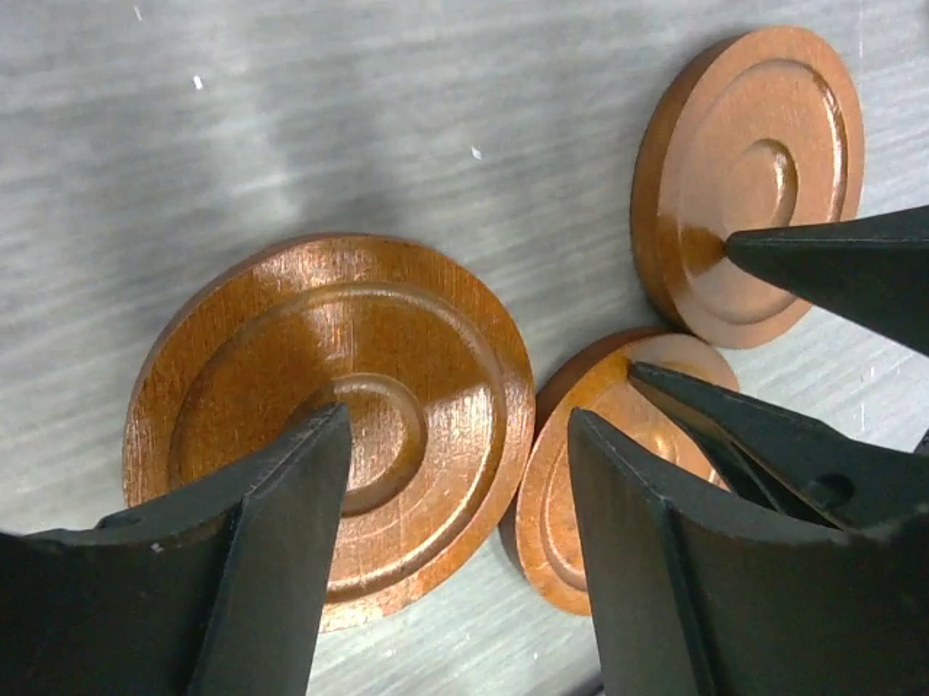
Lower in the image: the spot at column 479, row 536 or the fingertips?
The spot at column 479, row 536
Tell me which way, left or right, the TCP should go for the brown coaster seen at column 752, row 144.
Right
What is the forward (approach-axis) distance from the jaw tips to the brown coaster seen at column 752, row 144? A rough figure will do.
9 cm
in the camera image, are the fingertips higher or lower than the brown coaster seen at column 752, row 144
Lower
